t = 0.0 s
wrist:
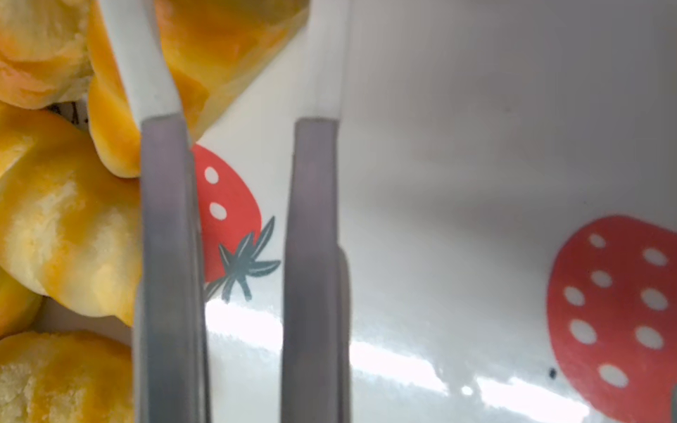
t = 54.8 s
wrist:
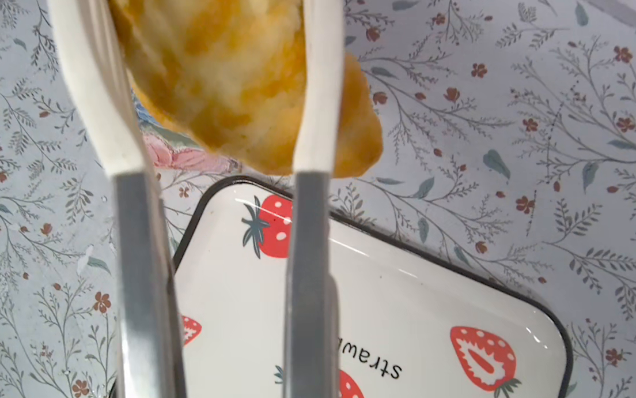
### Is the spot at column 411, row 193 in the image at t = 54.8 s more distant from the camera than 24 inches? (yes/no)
No.

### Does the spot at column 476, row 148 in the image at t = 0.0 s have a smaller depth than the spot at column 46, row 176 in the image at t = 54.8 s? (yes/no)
Yes.

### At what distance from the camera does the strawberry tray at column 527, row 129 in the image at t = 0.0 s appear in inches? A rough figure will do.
5 inches.

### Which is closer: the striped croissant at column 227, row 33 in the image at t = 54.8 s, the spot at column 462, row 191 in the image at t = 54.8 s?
The striped croissant at column 227, row 33 in the image at t = 54.8 s.

